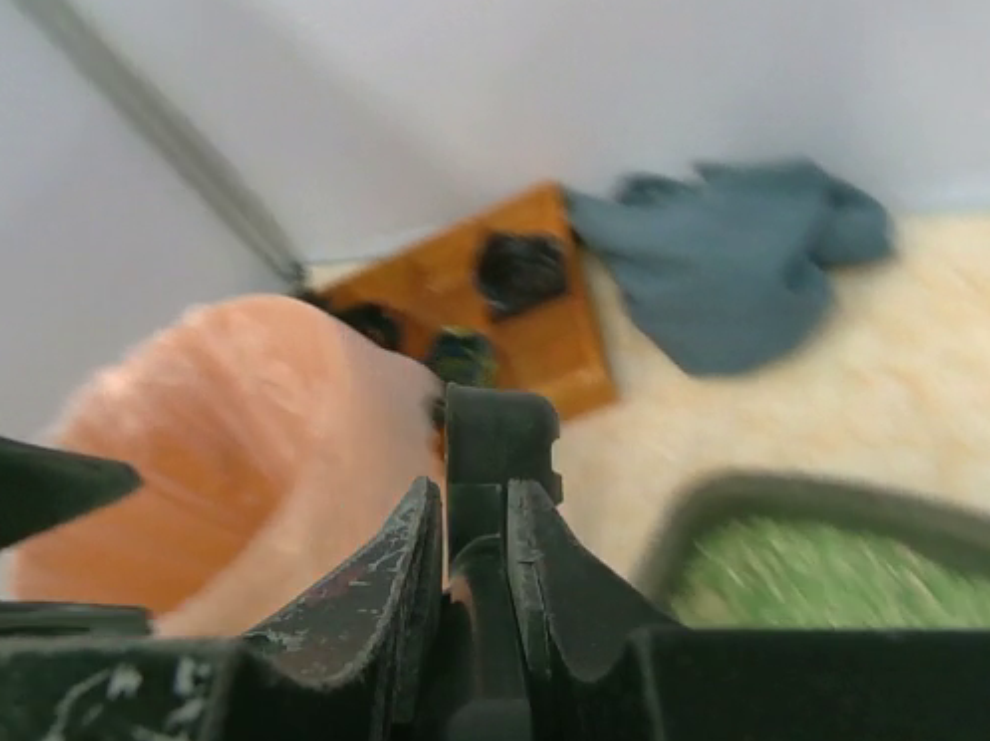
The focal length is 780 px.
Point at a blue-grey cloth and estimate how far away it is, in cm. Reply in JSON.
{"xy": [718, 255], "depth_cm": 57.4}
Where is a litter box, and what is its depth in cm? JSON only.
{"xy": [740, 530], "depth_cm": 49.4}
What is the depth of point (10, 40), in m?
0.746
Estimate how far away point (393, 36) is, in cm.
69.5
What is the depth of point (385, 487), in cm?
40.3
